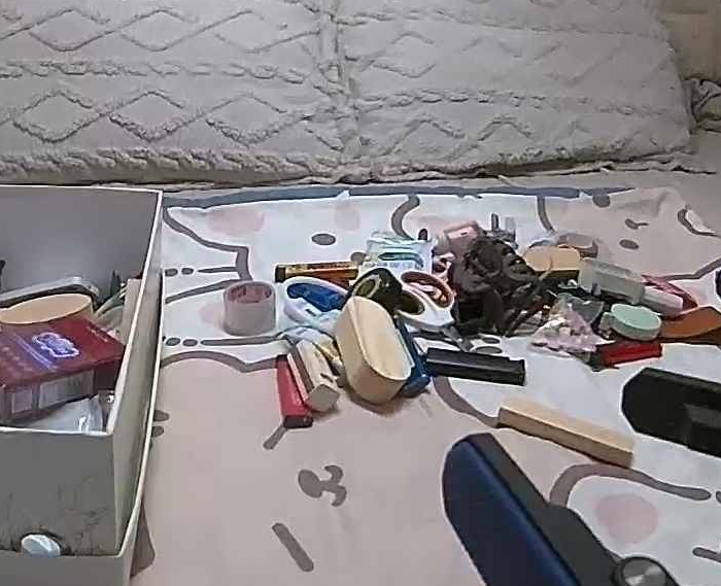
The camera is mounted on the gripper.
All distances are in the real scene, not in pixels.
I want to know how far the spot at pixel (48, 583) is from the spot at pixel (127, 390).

10 cm

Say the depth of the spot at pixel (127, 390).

25 cm

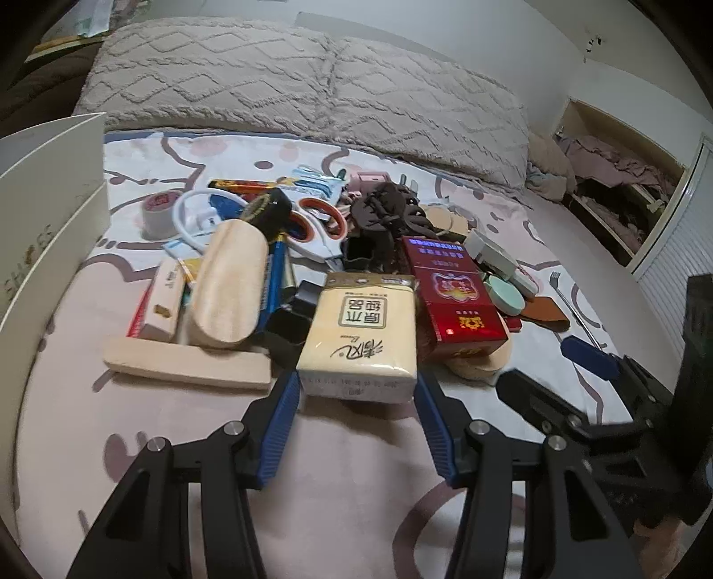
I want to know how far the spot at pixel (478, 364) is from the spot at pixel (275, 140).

37 cm

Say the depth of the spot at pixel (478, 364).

17 cm

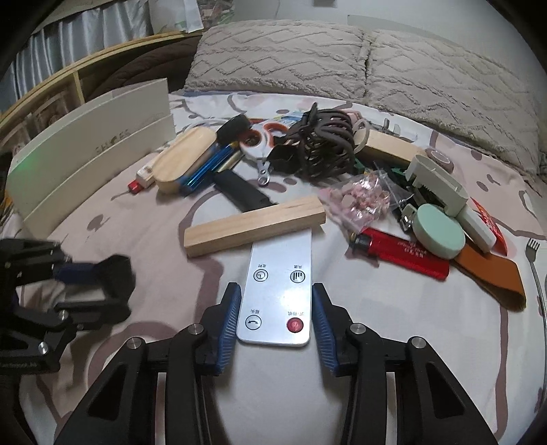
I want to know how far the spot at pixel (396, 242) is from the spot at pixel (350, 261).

4 cm

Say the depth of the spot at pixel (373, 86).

45 cm

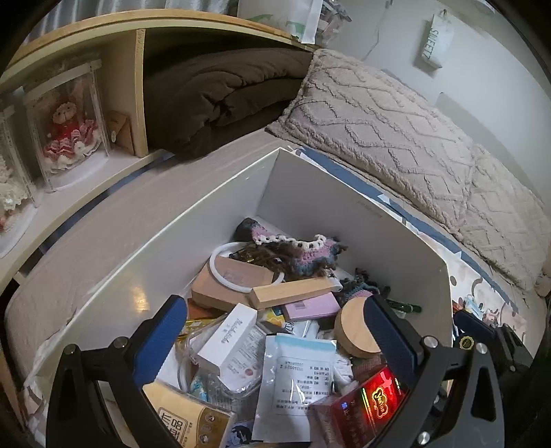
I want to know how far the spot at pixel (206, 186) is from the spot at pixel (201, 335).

26 cm

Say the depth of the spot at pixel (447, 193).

47 cm

